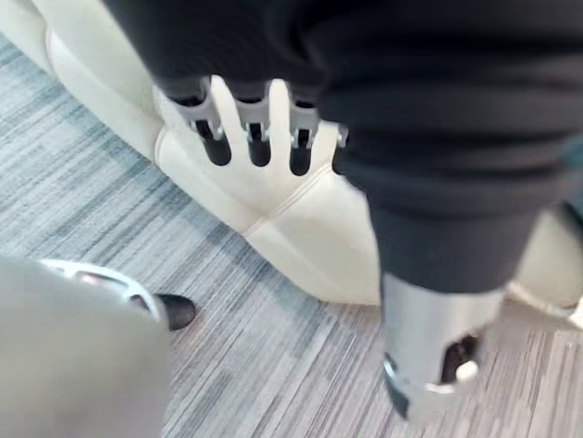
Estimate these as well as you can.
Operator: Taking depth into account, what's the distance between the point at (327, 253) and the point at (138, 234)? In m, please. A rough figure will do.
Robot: It comes to 0.39 m.
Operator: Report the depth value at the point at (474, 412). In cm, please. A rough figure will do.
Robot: Somewhere near 74 cm.
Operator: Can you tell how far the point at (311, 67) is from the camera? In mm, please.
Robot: Depth: 70 mm.
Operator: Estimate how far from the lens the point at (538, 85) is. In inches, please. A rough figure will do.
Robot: The point at (538, 85) sits about 2 in away.
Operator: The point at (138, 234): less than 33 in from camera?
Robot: yes
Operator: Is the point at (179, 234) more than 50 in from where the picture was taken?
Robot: no
